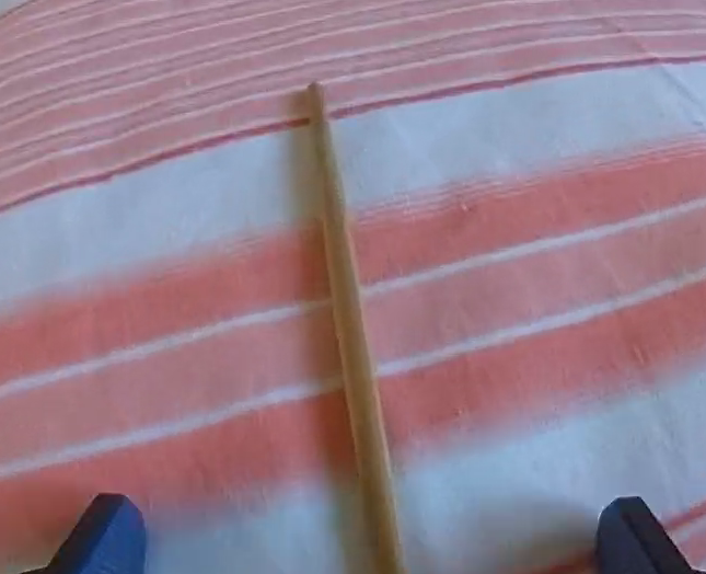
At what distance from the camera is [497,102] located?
15.5 centimetres

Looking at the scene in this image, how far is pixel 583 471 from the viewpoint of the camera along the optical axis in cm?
11.5

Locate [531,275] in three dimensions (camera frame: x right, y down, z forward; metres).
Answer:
(0.036, -0.003, 0.134)

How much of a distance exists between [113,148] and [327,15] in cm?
6.6

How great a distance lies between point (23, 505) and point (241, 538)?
1.71 inches

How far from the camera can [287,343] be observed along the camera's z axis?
12.8 centimetres

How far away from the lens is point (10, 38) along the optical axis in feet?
0.56

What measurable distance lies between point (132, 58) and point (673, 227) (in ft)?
0.46

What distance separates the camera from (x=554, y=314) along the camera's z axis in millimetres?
130

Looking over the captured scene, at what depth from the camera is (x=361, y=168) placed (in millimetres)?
146

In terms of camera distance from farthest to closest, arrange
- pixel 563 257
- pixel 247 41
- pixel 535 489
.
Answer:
pixel 247 41 → pixel 563 257 → pixel 535 489

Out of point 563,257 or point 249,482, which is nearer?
point 249,482

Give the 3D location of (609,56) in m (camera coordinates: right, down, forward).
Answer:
(0.068, -0.062, 0.164)

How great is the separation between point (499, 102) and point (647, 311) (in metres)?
0.06

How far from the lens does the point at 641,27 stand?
17.0 cm

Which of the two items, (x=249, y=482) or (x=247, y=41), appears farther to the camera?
(x=247, y=41)

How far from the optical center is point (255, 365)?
12.6 centimetres

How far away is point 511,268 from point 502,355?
1.9 cm

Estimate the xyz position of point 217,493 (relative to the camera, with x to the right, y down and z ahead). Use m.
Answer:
(-0.024, 0.036, 0.115)

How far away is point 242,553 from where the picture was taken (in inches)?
4.31

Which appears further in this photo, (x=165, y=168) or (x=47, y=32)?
(x=47, y=32)

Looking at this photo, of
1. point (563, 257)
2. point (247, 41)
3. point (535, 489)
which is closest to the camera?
point (535, 489)

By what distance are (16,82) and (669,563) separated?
185mm
